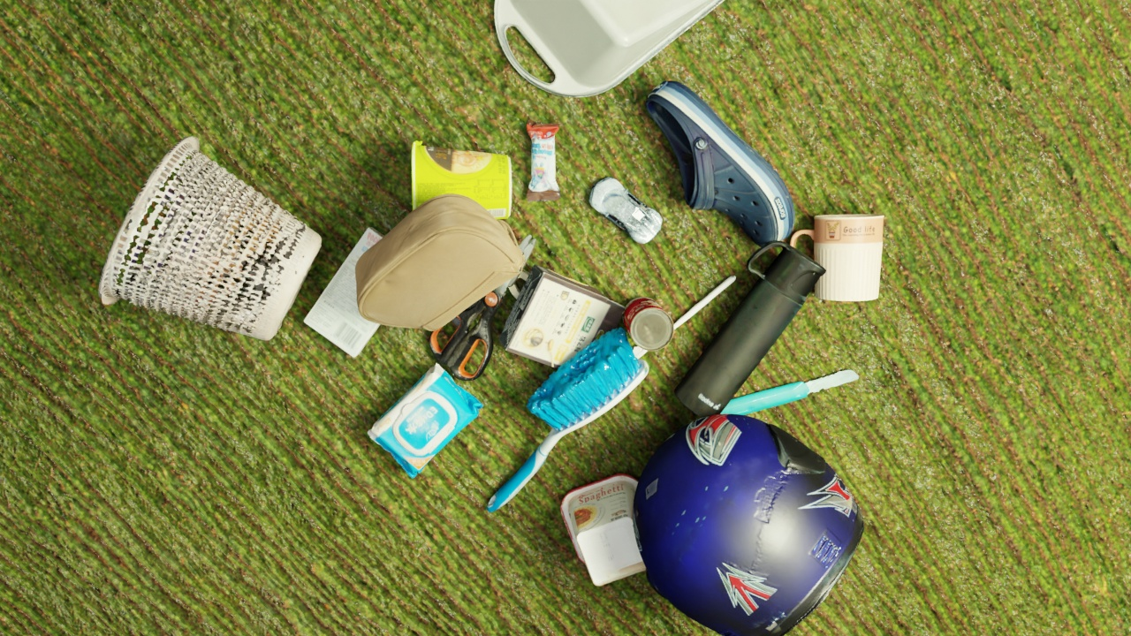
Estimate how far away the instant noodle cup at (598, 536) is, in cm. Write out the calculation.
Edge pixels: (593, 482), (627, 577)
Real size parallel to the image plane ~ 13.3 cm
Size in pixels = sqrt((627 - 593)**2 + (577 - 482)**2) = 101 px
Focal length ~ 810 px
Distance = focal length * real size / size in pixels = 810 * 13.3 / 101 = 106.7 cm
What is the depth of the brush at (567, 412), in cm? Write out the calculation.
Edge pixels: (486, 508), (647, 363)
Real size parallel to the image plane ~ 28.4 cm
Size in pixels = sqrt((647 - 486)**2 + (508 - 363)**2) = 217 px
Distance = focal length * real size / size in pixels = 810 * 28.4 / 217 = 106.0 cm
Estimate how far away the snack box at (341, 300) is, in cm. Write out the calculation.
Edge pixels: (381, 235), (315, 330)
Real size parallel to the image plane ~ 15.4 cm
Size in pixels = sqrt((381 - 315)**2 + (330 - 235)**2) = 116 px
Distance = focal length * real size / size in pixels = 810 * 15.4 / 116 = 107.5 cm
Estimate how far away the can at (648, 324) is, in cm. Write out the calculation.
Edge pixels: (648, 298), (648, 351)
Real size parallel to the image plane ~ 6.8 cm
Size in pixels = 351 - 298 = 53 px
Distance = focal length * real size / size in pixels = 810 * 6.8 / 53 = 103.9 cm
